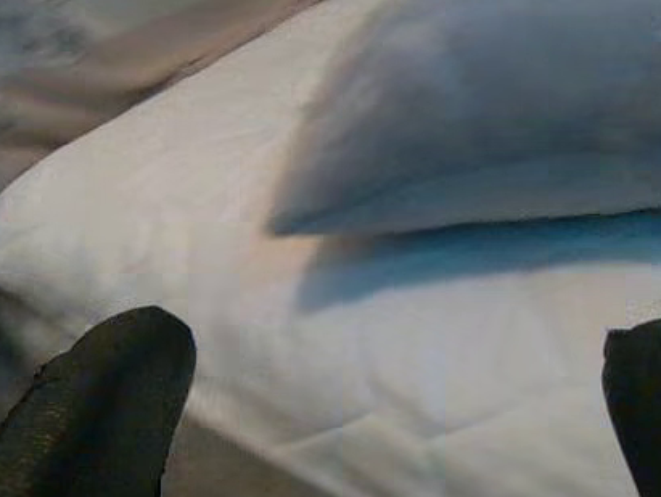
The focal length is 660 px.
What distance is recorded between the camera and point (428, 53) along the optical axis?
1.156 feet

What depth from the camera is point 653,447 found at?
8.5 centimetres

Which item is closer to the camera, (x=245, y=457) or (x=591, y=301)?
(x=591, y=301)

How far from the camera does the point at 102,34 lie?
815 mm

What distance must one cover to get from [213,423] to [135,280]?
15.7 cm

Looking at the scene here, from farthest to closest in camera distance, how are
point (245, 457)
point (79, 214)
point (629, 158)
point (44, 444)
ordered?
point (79, 214) → point (245, 457) → point (629, 158) → point (44, 444)

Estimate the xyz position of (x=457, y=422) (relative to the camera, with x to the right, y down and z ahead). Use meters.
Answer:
(0.070, 0.095, 0.351)

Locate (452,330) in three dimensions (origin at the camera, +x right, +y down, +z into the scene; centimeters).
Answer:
(7.3, 4.9, 38.6)

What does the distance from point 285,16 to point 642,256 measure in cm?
74.0

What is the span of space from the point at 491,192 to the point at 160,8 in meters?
0.659

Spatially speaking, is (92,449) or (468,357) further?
(468,357)

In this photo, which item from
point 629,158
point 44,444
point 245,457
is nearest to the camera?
point 44,444

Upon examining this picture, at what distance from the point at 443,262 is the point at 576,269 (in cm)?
8.3

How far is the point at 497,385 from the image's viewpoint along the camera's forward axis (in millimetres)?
351

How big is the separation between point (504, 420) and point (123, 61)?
683 mm

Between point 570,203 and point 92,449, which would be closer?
point 92,449

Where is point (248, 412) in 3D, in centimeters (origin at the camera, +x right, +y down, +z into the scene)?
(-5.5, 11.1, 43.7)

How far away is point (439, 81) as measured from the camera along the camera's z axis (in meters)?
0.343

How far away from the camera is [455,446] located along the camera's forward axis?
1.136ft

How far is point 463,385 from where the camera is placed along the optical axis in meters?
0.361

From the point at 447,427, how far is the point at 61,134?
0.623 metres

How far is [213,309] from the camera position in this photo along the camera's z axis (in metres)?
0.490

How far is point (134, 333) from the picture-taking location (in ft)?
0.287
